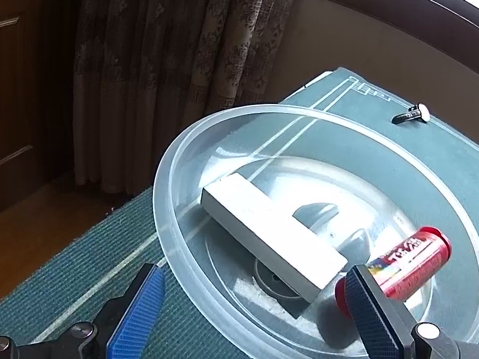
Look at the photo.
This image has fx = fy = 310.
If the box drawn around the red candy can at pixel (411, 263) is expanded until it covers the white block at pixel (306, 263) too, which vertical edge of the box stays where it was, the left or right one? right
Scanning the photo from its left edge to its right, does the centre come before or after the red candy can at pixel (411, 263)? before
